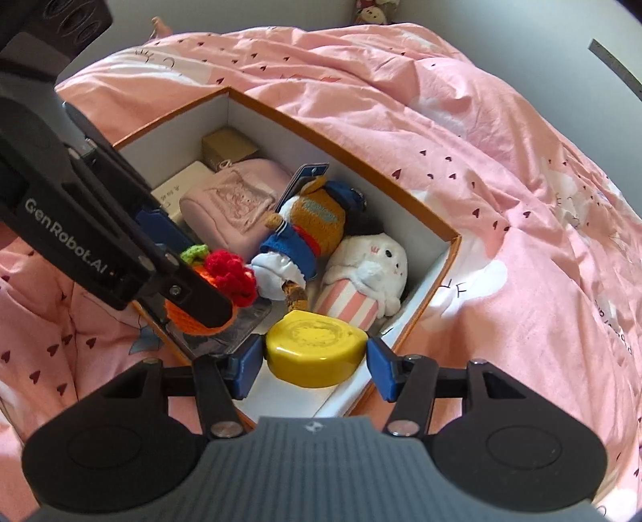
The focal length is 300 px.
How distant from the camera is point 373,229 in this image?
26.8cm

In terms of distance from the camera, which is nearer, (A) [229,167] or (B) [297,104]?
(A) [229,167]

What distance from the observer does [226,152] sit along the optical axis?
0.998 ft

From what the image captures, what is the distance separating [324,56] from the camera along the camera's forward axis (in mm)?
498

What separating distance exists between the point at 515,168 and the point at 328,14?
1674 millimetres

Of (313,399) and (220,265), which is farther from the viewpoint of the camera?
(313,399)

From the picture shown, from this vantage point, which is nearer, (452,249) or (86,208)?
(86,208)

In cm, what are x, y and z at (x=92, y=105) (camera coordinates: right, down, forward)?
(-27.6, -20.0, 24.9)

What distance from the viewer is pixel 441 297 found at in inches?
12.88

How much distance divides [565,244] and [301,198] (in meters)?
0.412

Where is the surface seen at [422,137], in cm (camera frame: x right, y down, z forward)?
(16.2, -20.0, 41.1)

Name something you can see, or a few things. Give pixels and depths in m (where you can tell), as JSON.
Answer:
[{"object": "fruit", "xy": [216, 285]}, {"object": "yellow tape measure", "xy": [315, 351], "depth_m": 0.125}, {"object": "box", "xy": [421, 212], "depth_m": 0.248}]

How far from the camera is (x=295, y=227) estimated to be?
25.4 cm

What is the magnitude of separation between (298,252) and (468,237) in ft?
0.743

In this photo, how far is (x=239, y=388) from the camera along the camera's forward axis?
92 mm

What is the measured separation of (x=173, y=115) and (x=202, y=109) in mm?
38

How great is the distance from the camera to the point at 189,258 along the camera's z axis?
0.159 meters

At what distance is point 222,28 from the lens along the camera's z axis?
1.093 meters
